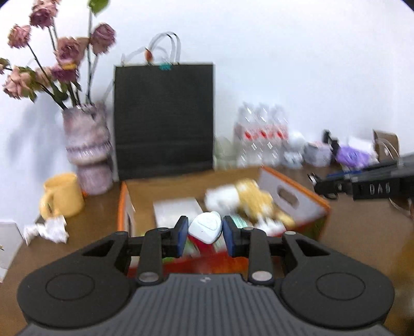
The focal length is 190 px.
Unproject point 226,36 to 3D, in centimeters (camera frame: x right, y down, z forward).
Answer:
(6.7, -44.6, 51.5)

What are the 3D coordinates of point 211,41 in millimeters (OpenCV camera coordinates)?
(15, -417, 511)

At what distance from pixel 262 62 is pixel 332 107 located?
0.422m

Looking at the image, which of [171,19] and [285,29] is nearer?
[171,19]

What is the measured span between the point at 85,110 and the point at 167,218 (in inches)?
12.71

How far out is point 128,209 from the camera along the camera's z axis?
1.080 feet

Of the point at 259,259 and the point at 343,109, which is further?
the point at 343,109

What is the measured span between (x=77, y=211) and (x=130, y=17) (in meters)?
0.570

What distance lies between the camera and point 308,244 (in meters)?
0.080

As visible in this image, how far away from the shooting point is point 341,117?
0.763m

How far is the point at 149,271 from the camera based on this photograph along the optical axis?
0.062 m

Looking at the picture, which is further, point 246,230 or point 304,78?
point 304,78

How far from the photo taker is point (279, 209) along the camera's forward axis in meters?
0.410

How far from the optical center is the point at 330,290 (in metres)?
0.044

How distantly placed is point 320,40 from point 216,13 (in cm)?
49.2

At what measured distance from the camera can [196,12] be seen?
45.8 centimetres

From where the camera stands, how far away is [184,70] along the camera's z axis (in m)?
0.430
